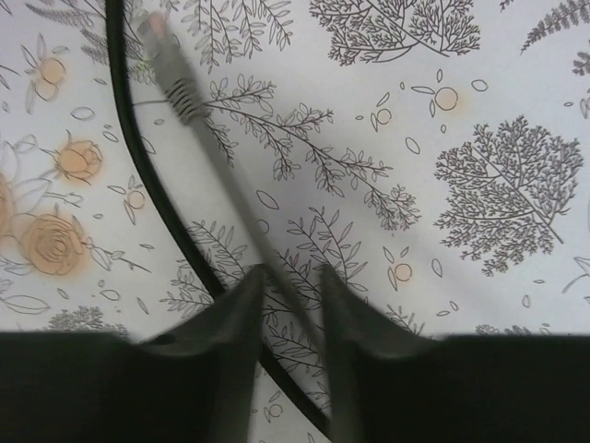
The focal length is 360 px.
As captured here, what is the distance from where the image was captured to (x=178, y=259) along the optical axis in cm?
15.6

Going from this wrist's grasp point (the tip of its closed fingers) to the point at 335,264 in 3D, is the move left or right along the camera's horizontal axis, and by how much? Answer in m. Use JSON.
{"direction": "right", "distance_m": 0.018}

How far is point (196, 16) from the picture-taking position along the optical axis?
14.6cm

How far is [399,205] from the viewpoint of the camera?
0.149m

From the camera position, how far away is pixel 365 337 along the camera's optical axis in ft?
0.249

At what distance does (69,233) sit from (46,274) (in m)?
0.022

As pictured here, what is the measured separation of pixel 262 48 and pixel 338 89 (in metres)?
0.035

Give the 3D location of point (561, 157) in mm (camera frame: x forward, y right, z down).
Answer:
(144, 107, -27)

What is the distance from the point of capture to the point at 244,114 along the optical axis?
14.9 centimetres

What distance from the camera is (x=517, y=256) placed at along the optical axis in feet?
0.487

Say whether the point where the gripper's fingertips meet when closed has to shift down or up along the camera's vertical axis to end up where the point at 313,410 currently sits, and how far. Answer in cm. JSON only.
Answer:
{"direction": "down", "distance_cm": 6.1}

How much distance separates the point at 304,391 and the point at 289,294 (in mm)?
44

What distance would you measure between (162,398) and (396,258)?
0.401 ft

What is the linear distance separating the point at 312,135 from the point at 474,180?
0.069 metres

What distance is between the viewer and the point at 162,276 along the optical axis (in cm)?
15.7

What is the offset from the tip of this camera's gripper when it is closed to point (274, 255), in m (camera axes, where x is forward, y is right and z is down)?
(0.004, -0.008, -0.007)

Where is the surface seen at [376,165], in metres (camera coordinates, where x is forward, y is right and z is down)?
(0.148, 0.033, -0.024)

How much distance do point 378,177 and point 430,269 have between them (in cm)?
4.4

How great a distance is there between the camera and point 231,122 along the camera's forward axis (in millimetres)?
149

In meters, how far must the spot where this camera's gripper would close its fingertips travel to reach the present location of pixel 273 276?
0.010

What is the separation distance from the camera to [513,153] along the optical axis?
5.70 inches

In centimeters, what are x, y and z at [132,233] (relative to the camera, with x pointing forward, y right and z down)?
(15.6, -7.1, 0.3)
